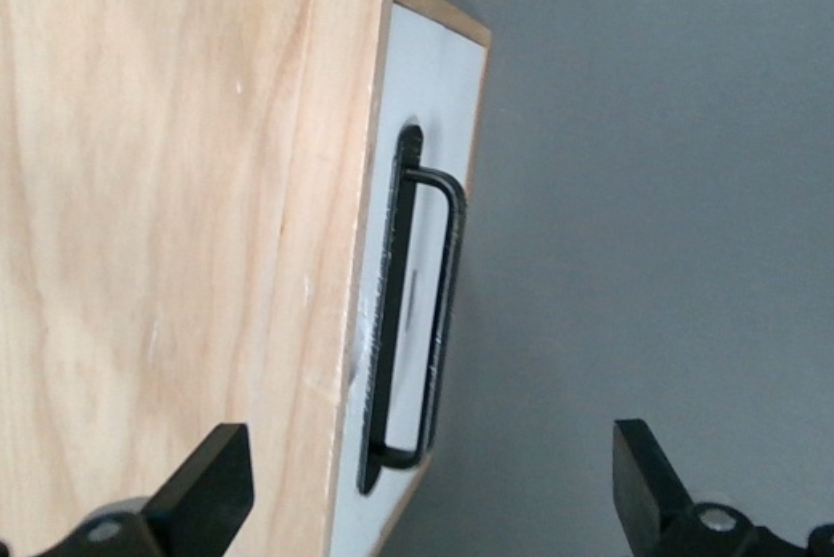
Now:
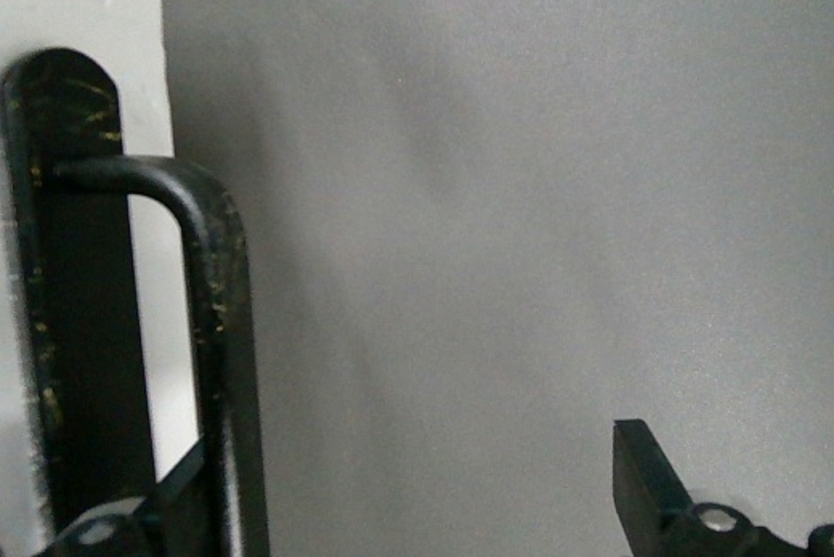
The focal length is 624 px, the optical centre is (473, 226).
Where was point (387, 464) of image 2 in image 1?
[679, 394]
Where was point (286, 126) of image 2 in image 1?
[665, 169]
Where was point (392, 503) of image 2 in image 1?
[676, 419]
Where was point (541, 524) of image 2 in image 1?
[776, 453]
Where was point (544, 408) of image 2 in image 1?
[796, 377]
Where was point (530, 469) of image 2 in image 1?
[777, 415]
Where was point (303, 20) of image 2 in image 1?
[693, 106]
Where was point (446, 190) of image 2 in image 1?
[763, 226]
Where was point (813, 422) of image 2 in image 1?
out of view
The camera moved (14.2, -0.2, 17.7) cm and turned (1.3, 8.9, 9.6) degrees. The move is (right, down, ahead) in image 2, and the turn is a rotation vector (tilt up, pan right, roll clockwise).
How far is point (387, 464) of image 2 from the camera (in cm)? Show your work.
In image 1: (679, 394)
Lens distortion: small
Corrected for the turn = (679, 394) rotated by (-1.3, -8.9, -9.6) degrees = (602, 374)
Shift in x = 602 − 387 = 215 px
Pixels from centre = 602 − 473 = 129 px
Depth = (focal length × move right − pixels from centre × move ahead) ÷ shift = (624 × 14.2 − 129 × 17.7) ÷ 215 = (8860.8 − 2283.3) ÷ 215 = 6577.5 ÷ 215 = 30.6 cm
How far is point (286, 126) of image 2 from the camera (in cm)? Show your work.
In image 1: (665, 169)
Lens distortion: small
Corrected for the turn = (665, 169) rotated by (-1.3, -8.9, -9.6) degrees = (553, 163)
Shift in x = 553 − 286 = 267 px
Pixels from centre = 553 − 473 = 80 px
Depth = (focal length × move right − pixels from centre × move ahead) ÷ shift = (624 × 14.2 − 80 × 17.7) ÷ 267 = (8860.8 − 1416) ÷ 267 = 7444.8 ÷ 267 = 27.9 cm
